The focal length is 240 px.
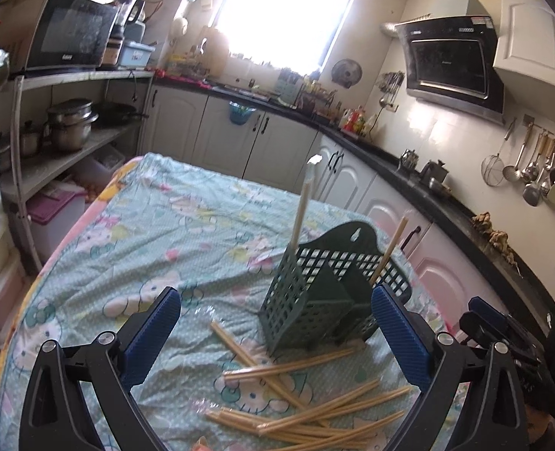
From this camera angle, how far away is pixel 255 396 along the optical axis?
20.5cm

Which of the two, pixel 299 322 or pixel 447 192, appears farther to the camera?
pixel 447 192

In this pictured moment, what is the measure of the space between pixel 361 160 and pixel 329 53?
145.1cm

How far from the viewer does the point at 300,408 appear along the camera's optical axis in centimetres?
20.5

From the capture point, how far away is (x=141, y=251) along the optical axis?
30.7 cm

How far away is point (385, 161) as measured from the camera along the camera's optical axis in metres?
1.170

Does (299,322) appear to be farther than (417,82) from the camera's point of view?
No

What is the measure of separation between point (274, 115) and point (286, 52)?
862 millimetres

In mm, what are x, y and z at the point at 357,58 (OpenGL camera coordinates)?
(784, 1610, -1755)

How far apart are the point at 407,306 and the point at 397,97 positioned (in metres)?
1.871

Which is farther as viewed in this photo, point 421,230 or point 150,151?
point 150,151

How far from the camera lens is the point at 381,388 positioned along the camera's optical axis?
0.251 meters

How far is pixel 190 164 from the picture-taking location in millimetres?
1622

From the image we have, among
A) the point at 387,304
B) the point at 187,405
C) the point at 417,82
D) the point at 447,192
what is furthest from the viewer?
the point at 417,82

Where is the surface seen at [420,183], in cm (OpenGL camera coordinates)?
(72.2, 21.3, -101.9)

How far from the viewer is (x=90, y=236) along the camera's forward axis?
28.0 centimetres

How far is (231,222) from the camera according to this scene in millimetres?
462

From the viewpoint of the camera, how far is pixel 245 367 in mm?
232

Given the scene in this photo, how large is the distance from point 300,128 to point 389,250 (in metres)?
1.471

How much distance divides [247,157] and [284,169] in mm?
299

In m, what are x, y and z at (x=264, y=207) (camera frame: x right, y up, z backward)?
(-0.031, 0.042, -0.557)

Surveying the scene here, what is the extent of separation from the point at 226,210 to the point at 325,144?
47.82 inches

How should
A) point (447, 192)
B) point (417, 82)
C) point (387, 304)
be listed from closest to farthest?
1. point (387, 304)
2. point (447, 192)
3. point (417, 82)
